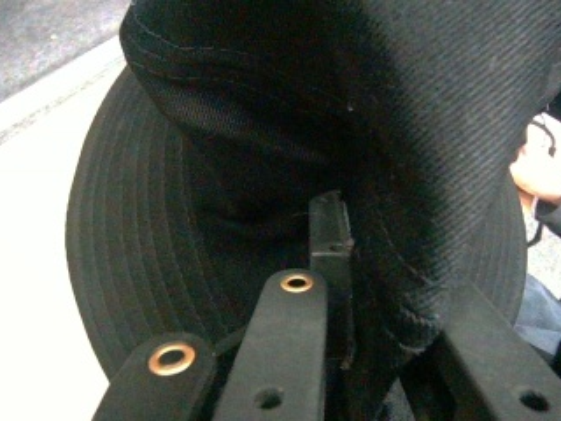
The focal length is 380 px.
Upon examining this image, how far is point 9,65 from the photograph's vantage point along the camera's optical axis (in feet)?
4.35

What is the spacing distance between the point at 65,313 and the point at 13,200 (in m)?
0.16

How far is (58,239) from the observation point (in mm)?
454

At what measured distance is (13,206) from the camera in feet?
1.52

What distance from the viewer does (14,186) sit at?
1.564ft

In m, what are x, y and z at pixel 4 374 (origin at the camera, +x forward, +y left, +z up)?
(0.379, 0.259, -0.155)

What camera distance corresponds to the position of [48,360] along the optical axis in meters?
0.39

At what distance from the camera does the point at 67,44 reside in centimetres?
139.1

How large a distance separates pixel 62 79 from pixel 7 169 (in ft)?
3.25

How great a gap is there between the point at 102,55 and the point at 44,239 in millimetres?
1123

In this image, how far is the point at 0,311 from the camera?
408mm

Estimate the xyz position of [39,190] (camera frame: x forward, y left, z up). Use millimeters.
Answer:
(478, 287, 24)

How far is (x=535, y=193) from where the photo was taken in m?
0.50

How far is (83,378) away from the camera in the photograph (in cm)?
38.6

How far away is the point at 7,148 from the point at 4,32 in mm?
1206

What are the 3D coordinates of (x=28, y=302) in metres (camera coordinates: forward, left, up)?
(0.415, 0.259, -0.096)
